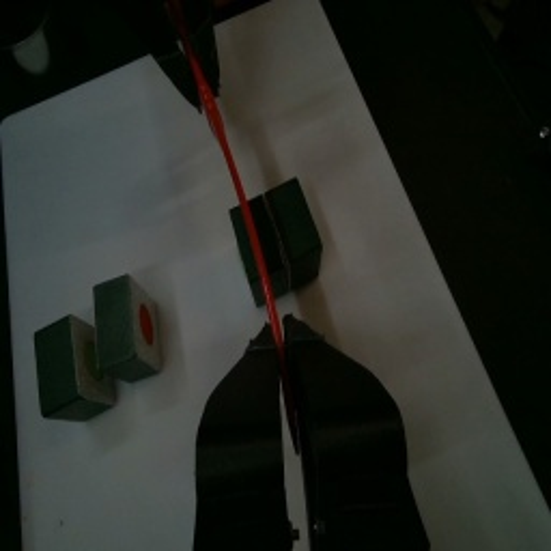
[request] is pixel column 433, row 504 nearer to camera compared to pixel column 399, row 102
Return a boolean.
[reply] True
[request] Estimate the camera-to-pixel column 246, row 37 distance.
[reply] About 30.3 centimeters
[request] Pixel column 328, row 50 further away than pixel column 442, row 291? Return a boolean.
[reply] True
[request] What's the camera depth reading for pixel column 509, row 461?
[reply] About 19.1 centimeters
